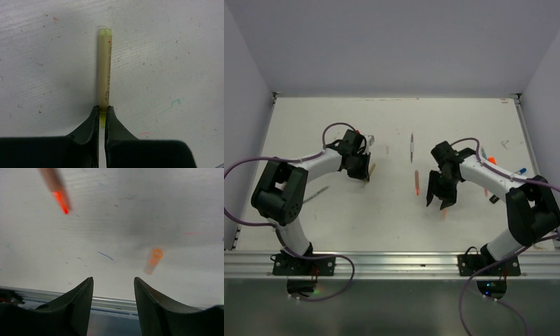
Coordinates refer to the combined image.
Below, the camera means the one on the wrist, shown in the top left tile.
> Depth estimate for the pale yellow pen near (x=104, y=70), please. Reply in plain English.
The camera is 0.130 metres from the pale yellow pen near (x=104, y=70).
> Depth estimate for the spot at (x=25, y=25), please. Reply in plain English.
The camera is 0.105 metres from the spot at (x=25, y=25).
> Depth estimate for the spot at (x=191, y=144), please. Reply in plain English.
The camera is 0.240 metres from the spot at (x=191, y=144).
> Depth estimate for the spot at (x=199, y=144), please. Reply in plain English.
The camera is 0.247 metres from the spot at (x=199, y=144).
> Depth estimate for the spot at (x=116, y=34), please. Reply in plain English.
The camera is 0.128 metres from the spot at (x=116, y=34).
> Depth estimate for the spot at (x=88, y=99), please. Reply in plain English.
The camera is 0.146 metres from the spot at (x=88, y=99).
